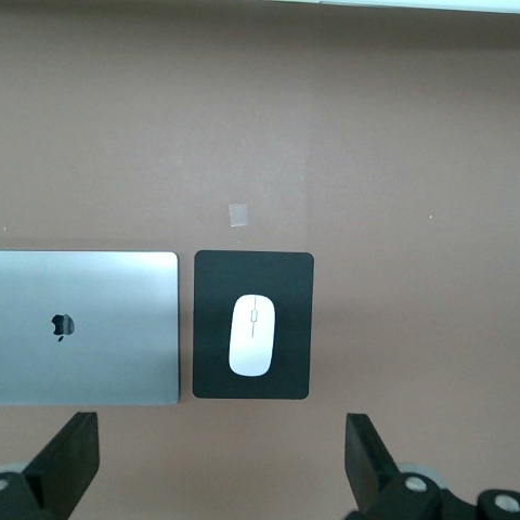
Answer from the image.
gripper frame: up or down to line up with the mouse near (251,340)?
down
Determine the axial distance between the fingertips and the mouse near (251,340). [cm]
40.9 cm
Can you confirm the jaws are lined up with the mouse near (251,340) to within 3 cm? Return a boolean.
false
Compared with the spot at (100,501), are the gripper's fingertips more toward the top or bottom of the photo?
top
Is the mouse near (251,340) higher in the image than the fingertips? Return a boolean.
true
